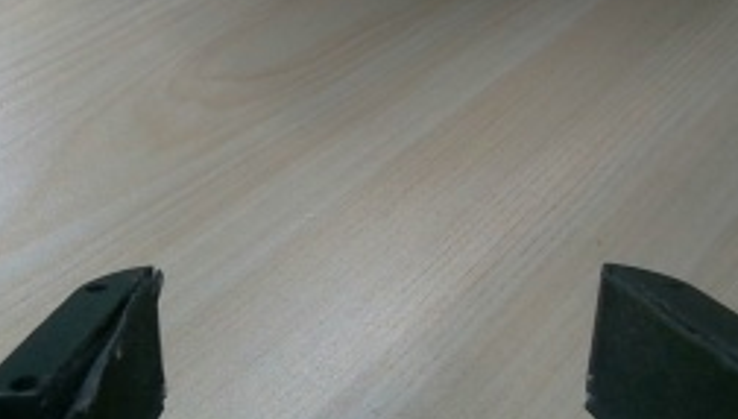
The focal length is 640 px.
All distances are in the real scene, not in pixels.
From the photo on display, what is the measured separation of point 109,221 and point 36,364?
0.11 meters

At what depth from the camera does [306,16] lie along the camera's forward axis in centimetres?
23.4

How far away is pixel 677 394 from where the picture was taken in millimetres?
79

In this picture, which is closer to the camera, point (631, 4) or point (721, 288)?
point (721, 288)

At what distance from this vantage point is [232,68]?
0.21 m

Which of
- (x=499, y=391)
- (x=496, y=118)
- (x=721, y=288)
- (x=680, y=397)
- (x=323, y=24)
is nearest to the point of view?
(x=680, y=397)

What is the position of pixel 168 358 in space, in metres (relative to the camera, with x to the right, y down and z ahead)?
(-0.048, 0.035, 0.145)

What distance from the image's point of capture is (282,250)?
16.7cm

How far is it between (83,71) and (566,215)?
160 millimetres

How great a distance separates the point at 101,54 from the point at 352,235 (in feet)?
0.38

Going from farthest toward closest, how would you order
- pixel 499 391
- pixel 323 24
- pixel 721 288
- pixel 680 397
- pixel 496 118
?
1. pixel 323 24
2. pixel 496 118
3. pixel 721 288
4. pixel 499 391
5. pixel 680 397

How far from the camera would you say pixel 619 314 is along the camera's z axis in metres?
0.09

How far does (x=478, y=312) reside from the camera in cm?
15.8

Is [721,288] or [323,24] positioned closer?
[721,288]

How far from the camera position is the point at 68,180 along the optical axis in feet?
0.59

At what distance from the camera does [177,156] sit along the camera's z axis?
18.7cm

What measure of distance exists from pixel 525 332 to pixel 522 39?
0.376ft

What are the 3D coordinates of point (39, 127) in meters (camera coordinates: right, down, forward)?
(-0.102, -0.025, 0.192)

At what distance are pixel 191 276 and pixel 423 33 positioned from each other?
0.12 metres

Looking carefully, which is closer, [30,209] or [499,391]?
[499,391]

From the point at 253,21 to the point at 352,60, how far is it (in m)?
0.04

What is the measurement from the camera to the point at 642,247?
17.2 centimetres

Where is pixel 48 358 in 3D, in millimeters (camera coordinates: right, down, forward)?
(-36, 16, 67)
